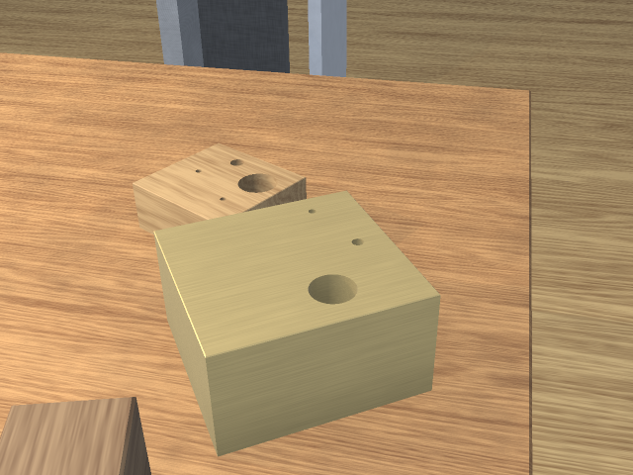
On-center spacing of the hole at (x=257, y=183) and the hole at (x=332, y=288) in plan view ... 6.9 inches
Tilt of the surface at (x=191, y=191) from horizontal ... 0°
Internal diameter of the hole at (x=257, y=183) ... 1.1 inches
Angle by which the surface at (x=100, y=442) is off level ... 0°
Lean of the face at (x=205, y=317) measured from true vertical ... 90°
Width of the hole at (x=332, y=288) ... 1.0 inches
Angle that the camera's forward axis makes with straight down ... 57°
